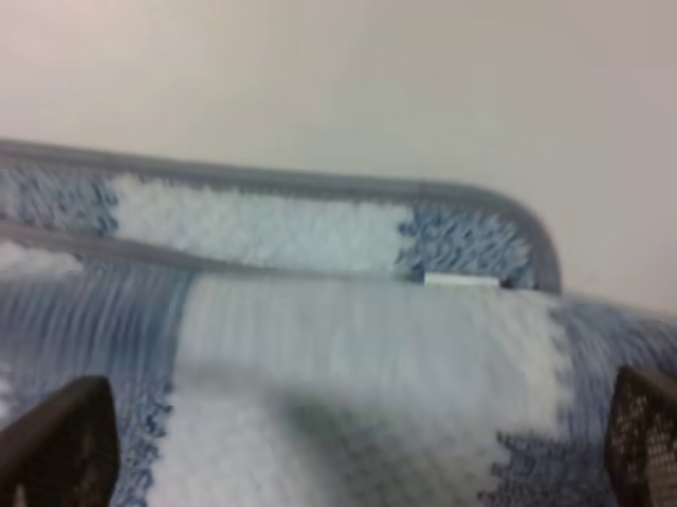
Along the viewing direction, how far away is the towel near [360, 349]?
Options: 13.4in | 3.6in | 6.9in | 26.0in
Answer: 6.9in
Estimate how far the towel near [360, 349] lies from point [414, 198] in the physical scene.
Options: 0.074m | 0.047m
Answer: 0.047m
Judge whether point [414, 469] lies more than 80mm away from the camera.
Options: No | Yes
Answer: Yes
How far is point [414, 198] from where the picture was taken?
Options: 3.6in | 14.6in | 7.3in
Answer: 7.3in
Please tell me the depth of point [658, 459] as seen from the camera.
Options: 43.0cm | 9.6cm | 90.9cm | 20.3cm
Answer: 9.6cm
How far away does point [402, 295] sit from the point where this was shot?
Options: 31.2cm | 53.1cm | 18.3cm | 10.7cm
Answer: 18.3cm
